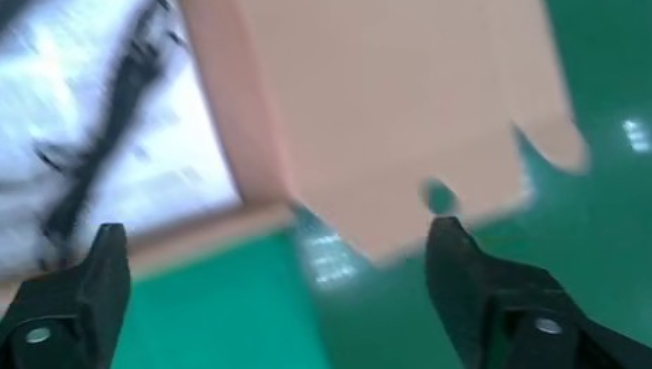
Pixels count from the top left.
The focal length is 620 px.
What's the distance to the surface at 309,177 from the camera position in m? Digits only.
Answer:
0.323
The surface at 593,74 is how far from the camera in m? Digits only.
Answer:
0.534
The surface at 218,74: more than 0.2 m from the lens or not? Write 1 for yes and 0 for no.
Answer:
1
Depth of the surface at 266,88 from the viewer in m? Digits only.
Answer:
0.316
Tell me the distance from the viewpoint to the surface at 546,53. (Unit: m) Digits only.
Answer:
0.451
What distance is the surface at 81,246 from the camera at in m? Digits only.
Answer:
0.295
